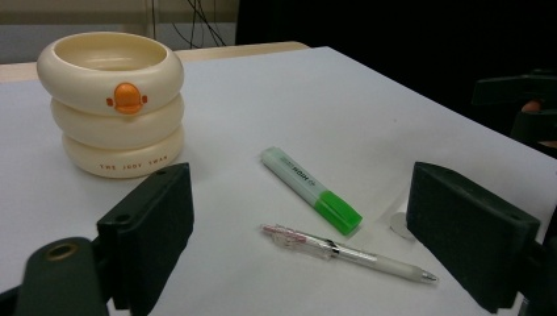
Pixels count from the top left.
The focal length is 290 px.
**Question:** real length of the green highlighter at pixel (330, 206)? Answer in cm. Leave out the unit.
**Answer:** 11.9

